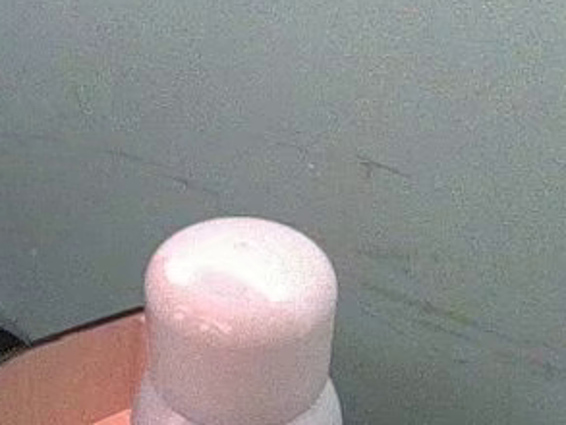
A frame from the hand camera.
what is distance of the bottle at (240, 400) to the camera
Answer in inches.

4.8 in from the camera.

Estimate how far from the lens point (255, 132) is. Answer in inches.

It's roughly 15.9 in from the lens.

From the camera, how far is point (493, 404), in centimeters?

Its depth is about 35.4 cm.

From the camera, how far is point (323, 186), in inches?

Depth: 15.2 in.

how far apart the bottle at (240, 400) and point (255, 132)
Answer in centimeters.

Roughly 29.2 cm in a straight line.

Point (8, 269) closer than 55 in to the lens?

yes

